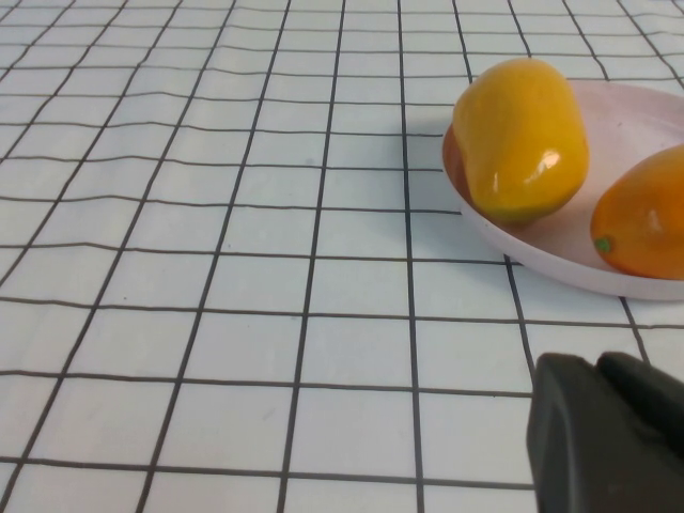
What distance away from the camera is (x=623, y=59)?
1.484 ft

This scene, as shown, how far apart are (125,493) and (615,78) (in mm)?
387

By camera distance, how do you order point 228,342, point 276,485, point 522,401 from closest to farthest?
point 276,485 → point 522,401 → point 228,342

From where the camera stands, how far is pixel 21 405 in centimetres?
25.3

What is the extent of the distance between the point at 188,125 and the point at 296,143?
0.07 m

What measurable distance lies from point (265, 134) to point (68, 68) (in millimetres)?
174

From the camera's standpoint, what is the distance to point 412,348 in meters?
0.27

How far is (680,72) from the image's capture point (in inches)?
17.12

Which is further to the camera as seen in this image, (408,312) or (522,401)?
(408,312)

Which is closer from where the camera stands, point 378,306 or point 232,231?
point 378,306

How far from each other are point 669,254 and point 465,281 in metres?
0.08

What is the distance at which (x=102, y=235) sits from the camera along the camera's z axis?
326 mm

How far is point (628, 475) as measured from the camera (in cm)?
7.2

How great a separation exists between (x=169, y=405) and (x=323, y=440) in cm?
6.2

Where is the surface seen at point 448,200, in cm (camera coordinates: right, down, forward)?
(5.8, -3.4, 34.1)

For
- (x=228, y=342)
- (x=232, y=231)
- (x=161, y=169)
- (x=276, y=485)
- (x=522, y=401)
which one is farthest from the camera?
(x=161, y=169)

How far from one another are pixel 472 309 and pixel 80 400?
0.544 ft

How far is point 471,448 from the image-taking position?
9.23 inches

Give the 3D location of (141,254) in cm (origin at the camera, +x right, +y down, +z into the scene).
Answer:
(-9.6, -0.5, 31.5)

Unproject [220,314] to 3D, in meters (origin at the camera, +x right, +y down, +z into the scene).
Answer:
(-0.052, 0.022, 0.285)

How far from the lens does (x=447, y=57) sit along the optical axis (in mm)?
462

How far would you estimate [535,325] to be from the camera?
277 mm

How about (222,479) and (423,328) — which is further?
(423,328)
